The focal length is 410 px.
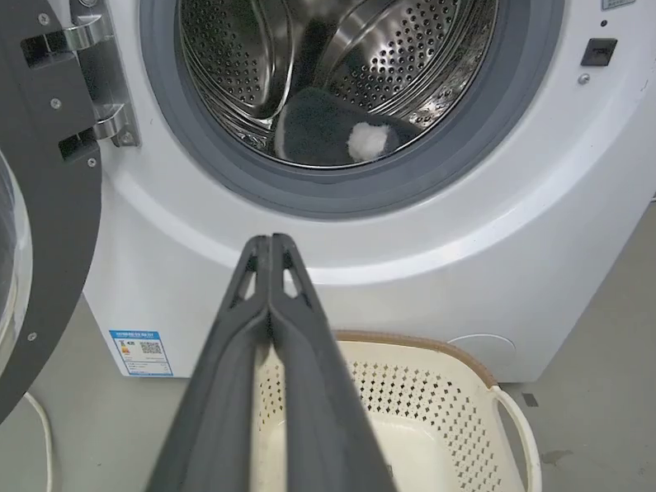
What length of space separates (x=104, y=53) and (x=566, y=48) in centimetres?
38.1

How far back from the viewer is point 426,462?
22.01 inches

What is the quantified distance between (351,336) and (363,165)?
0.694 ft

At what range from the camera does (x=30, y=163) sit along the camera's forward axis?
25.9cm

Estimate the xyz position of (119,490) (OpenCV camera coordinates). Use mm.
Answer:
(-269, 318, 502)

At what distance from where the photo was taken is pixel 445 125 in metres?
0.437

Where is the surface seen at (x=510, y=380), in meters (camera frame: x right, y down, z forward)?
(0.253, 0.190, 0.626)

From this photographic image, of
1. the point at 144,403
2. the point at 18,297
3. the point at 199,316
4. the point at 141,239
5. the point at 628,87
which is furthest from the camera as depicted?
the point at 144,403

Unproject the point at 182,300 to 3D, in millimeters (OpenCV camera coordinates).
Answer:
(-179, 67, 479)

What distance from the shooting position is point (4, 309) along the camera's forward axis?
0.216 m

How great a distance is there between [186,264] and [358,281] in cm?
19.7

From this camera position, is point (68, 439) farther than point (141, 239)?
Yes

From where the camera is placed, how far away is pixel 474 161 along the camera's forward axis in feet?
1.324

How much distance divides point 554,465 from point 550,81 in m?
0.487

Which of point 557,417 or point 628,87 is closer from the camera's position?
point 628,87

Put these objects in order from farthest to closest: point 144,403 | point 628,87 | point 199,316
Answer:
point 144,403
point 199,316
point 628,87

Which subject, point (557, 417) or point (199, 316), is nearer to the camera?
point (199, 316)

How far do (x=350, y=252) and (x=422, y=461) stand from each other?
0.301 meters

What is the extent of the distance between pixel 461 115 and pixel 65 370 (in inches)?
26.76

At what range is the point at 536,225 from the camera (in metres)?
0.434

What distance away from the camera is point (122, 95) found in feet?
1.072

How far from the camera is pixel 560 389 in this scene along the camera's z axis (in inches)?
26.04

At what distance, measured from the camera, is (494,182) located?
1.383ft
